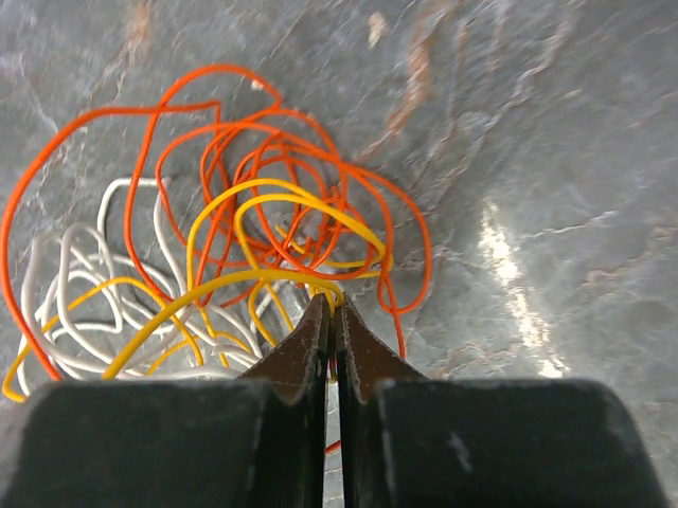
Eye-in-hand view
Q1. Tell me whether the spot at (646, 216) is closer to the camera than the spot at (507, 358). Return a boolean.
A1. true

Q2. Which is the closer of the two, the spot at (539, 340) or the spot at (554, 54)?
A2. spot at (554, 54)

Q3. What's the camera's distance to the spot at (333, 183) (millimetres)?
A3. 160

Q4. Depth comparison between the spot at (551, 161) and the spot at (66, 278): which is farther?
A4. spot at (66, 278)

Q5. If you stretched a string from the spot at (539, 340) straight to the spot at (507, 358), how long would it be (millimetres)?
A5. 14

